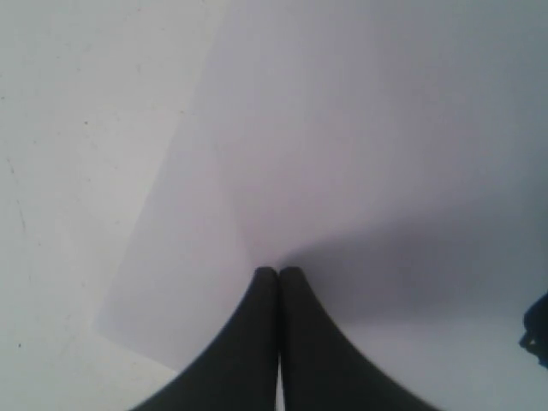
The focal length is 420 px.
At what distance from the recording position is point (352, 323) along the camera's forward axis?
122 millimetres

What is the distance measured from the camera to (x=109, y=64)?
0.116 metres

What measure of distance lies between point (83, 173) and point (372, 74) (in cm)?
8.5

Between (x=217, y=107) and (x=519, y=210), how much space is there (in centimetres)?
8.7

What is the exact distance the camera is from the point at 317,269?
0.120 m

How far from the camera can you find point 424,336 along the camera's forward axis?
0.122m

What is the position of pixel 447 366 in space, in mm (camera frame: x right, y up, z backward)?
(50, -52, -123)

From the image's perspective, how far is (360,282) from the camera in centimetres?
12.0

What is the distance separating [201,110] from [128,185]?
30 mm

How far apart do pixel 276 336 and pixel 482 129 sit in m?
0.077

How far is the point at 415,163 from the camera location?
0.115 meters

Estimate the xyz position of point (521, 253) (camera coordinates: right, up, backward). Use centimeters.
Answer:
(6.8, -1.8, -11.7)

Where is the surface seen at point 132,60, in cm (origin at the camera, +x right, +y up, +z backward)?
(-3.8, 3.4, -11.6)

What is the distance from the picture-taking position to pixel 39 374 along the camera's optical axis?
0.127 m

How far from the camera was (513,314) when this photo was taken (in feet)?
0.391

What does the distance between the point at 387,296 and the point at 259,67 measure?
0.073 m

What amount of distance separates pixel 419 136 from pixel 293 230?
0.043m

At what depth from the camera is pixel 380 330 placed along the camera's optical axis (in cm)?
12.2
